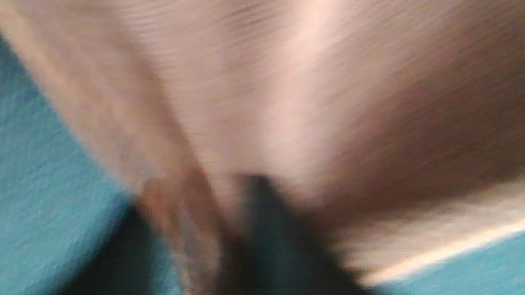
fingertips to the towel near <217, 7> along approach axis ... 1 cm
